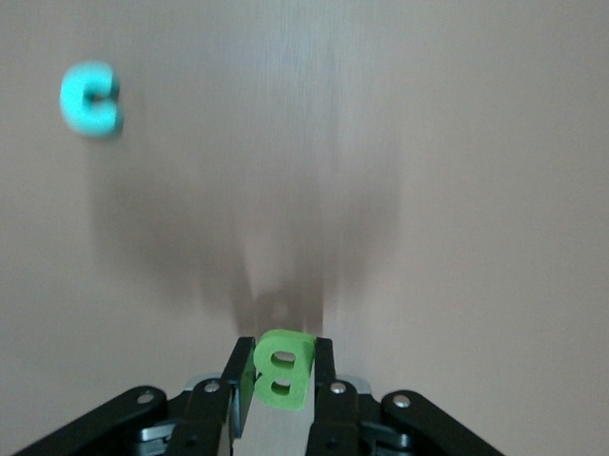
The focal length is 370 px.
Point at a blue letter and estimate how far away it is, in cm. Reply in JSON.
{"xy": [90, 98], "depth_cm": 15.4}
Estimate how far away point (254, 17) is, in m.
0.158
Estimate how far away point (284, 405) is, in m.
0.144
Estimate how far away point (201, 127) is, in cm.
16.2
